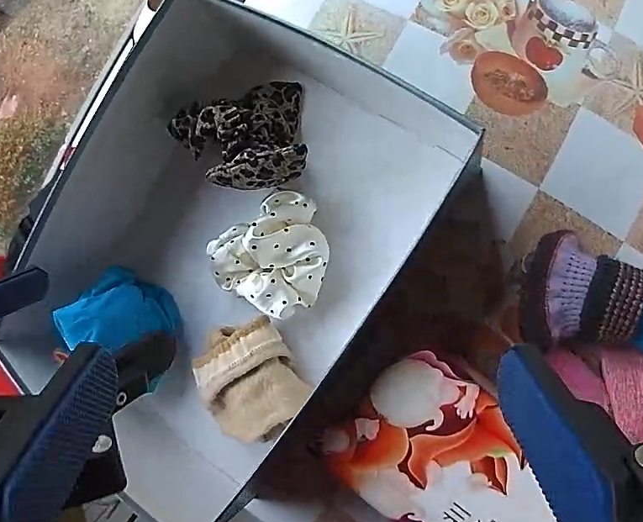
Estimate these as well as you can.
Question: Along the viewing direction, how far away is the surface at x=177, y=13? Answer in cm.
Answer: 28.8 cm

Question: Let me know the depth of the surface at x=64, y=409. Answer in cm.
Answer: 8.6 cm

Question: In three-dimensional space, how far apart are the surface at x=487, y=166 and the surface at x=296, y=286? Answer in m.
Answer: 0.142 m

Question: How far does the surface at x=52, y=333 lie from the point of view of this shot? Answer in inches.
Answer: 14.5 in

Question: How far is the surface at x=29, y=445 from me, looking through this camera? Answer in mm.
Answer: 73 mm

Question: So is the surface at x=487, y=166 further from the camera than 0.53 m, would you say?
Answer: no

